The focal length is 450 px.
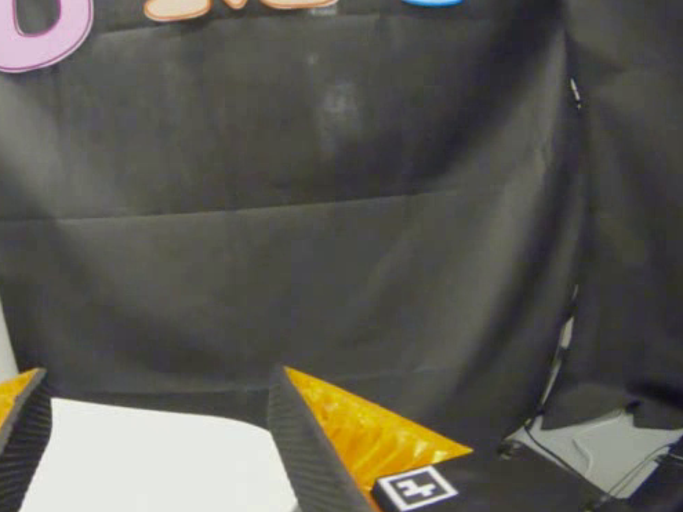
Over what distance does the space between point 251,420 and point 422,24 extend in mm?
926

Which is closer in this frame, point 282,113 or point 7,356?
point 7,356

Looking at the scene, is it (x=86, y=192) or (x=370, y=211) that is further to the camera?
(x=370, y=211)

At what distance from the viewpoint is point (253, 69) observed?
703 millimetres

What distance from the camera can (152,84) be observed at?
2.186 ft

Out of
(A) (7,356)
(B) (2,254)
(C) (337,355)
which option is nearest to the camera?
(A) (7,356)

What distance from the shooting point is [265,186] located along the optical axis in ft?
2.505

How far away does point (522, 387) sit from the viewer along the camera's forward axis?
0.979 m

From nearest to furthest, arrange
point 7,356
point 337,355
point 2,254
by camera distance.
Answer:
point 7,356 < point 2,254 < point 337,355

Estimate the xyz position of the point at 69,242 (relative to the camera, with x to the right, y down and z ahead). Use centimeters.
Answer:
(-46.3, -2.0, 67.8)

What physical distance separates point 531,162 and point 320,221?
506 millimetres

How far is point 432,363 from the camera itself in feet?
2.943

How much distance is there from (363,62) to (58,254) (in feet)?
2.228

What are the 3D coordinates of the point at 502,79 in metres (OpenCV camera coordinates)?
(0.375, -0.392, 0.855)

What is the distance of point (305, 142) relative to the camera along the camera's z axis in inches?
30.07

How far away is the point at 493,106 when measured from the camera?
2.838 ft

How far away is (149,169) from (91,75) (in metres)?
0.225

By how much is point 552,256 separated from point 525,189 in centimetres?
18.3

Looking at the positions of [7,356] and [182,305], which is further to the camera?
[182,305]

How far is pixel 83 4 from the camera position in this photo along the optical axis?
0.585 metres

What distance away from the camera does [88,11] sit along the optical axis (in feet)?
1.946

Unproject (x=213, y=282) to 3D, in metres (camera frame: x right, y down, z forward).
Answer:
(-0.220, 0.054, 0.762)

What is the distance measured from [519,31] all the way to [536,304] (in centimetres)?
66.0
